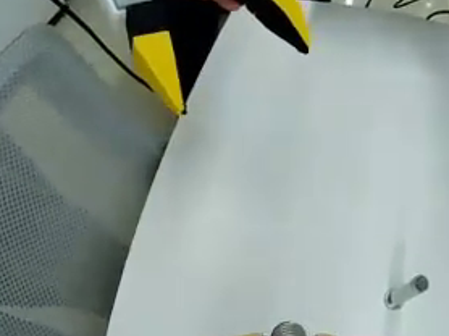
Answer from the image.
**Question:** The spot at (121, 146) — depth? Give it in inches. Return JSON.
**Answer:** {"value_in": 12.0}

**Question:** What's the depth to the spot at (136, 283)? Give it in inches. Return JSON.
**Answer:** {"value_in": 10.4}

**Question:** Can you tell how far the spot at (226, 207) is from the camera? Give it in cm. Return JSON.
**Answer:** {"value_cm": 28.8}

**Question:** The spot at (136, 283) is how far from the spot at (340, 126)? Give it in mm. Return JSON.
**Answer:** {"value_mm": 235}

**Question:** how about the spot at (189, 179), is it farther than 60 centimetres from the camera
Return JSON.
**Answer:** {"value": false}

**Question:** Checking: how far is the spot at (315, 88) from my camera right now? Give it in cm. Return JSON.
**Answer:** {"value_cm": 34.7}

